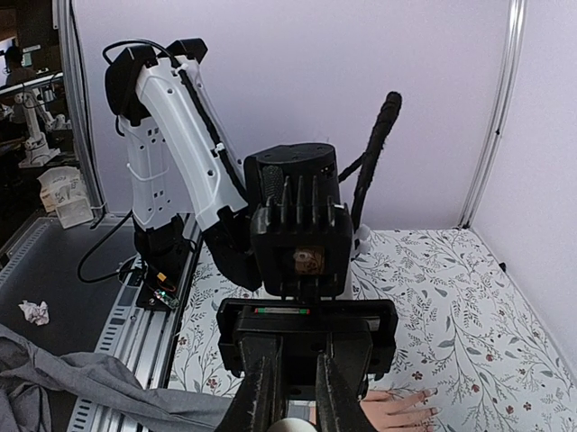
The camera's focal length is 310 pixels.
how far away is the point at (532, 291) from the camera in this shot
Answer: I'd estimate 528 millimetres.
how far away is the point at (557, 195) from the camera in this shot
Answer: I'd estimate 468 millimetres.
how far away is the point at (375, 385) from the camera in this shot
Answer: I'd estimate 395 millimetres.
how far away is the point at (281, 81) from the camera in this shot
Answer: I'd estimate 605 millimetres.
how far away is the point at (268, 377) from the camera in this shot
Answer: I'd estimate 80 millimetres.
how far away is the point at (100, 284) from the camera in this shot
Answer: I'd estimate 527 millimetres.
